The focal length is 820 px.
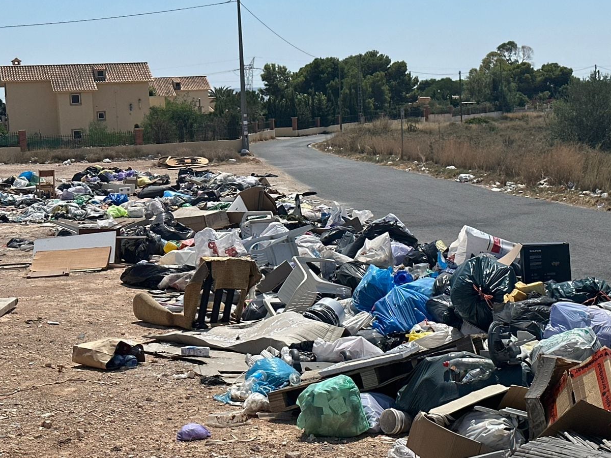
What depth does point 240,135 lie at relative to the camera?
167 ft

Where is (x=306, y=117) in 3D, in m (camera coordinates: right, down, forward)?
(0.05, -10.75, 78.56)

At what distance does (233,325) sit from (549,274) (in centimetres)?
311

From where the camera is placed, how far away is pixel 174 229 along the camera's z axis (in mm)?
14205

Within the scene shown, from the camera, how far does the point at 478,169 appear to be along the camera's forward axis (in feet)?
84.3

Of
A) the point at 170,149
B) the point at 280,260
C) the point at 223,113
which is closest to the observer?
the point at 280,260

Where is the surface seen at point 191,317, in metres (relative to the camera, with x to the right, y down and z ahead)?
(-1.15, 0.89, 8.31)

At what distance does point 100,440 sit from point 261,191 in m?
10.6

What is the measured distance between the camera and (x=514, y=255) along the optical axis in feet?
28.5

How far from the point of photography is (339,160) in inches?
1482

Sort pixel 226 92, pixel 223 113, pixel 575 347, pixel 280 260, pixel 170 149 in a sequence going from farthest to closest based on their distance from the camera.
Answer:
pixel 226 92
pixel 223 113
pixel 170 149
pixel 280 260
pixel 575 347

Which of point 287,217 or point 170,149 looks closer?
point 287,217

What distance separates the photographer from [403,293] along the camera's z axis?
7.28 meters

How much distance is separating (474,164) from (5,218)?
1451 centimetres

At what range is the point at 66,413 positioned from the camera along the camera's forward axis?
562 centimetres

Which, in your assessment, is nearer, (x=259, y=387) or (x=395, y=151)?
(x=259, y=387)

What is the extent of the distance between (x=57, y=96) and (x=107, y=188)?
41.2 meters

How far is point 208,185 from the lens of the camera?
73.9 feet

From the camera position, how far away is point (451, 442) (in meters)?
4.13

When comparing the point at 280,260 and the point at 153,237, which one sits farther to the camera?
the point at 153,237

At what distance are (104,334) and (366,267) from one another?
3.30 metres

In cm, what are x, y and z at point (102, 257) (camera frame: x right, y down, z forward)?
(-303, 43, 1228)

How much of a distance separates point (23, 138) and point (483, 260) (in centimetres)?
4462
